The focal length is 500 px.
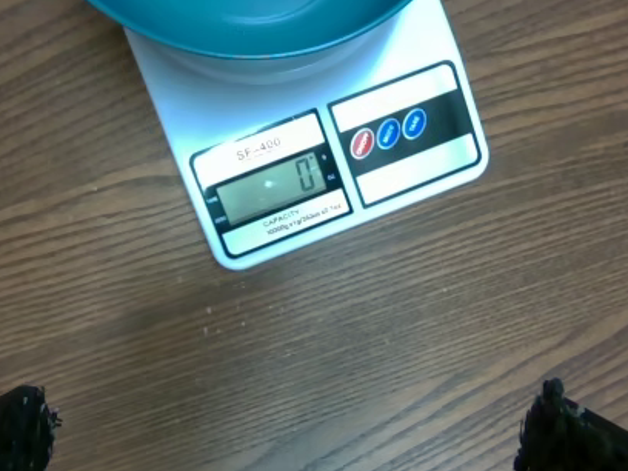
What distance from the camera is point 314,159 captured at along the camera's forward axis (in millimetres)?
250

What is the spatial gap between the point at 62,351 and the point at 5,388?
35mm

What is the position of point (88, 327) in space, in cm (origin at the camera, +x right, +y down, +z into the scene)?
(-11.9, 4.8, 25.9)

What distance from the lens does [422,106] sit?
25.5 cm

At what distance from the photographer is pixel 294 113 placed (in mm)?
246

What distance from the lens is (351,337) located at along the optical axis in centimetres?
27.3

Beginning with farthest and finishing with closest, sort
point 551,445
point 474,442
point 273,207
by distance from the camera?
point 474,442 → point 273,207 → point 551,445

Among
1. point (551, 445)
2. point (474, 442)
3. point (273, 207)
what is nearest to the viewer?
point (551, 445)

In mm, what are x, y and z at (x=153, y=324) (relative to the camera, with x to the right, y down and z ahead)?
(-86, 47, 262)

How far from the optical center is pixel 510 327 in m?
0.282

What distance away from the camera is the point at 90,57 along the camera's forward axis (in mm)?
257

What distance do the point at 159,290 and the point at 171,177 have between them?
6.0cm

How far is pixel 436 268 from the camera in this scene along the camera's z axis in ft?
0.910

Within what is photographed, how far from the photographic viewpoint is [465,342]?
28.0cm

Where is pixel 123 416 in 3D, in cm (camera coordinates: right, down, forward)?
(-10.1, 9.6, 26.1)

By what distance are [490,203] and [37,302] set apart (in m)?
0.249

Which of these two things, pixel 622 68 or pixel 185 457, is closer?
pixel 185 457

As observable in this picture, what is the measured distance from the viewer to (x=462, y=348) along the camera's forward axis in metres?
0.280

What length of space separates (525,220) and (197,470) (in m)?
0.226

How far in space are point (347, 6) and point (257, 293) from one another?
0.149m

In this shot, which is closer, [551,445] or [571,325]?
[551,445]

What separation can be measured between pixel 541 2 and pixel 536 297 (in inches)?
6.48

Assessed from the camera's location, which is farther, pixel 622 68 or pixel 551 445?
pixel 622 68
